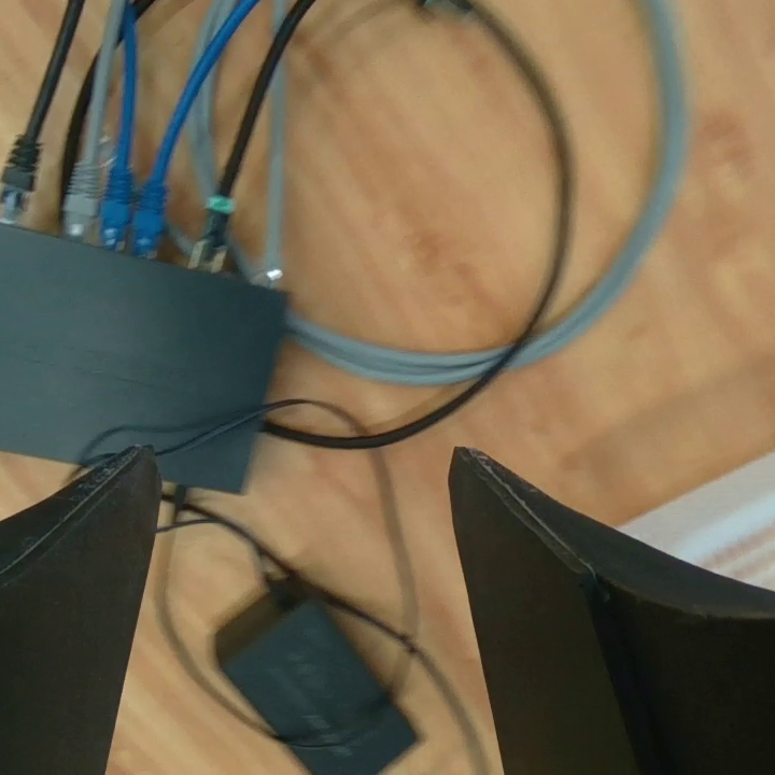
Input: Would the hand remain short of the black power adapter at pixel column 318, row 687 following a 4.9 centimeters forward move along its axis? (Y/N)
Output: N
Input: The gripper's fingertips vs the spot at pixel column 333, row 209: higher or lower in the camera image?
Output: lower
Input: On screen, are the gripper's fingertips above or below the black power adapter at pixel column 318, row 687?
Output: above
